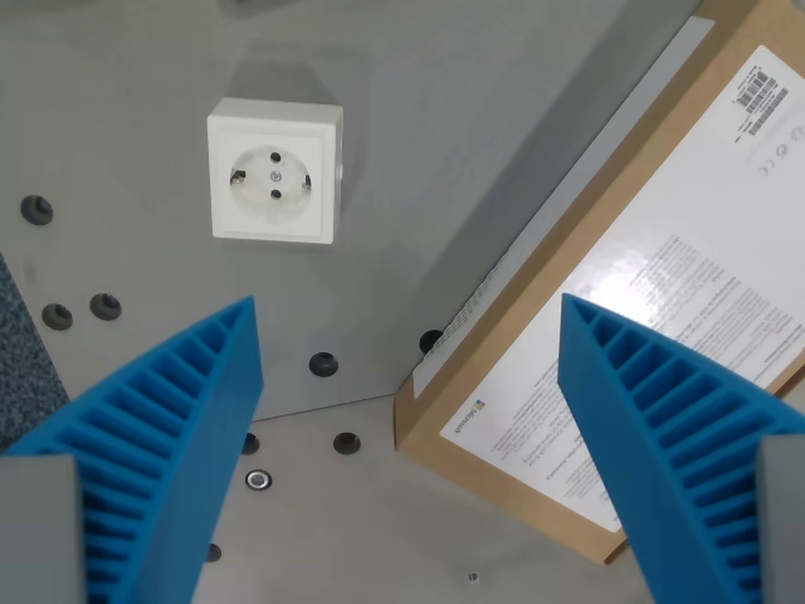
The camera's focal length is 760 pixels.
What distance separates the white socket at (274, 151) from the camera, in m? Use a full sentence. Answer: The white socket at (274, 151) has a depth from the camera of 0.384 m.
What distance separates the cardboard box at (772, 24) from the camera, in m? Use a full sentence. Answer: The cardboard box at (772, 24) has a depth from the camera of 0.336 m.
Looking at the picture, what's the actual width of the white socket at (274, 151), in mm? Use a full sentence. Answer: The white socket at (274, 151) is approximately 64 mm in width.
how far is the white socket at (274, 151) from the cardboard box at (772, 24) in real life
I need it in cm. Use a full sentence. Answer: The cardboard box at (772, 24) and the white socket at (274, 151) sit about 23.7 cm from each other.
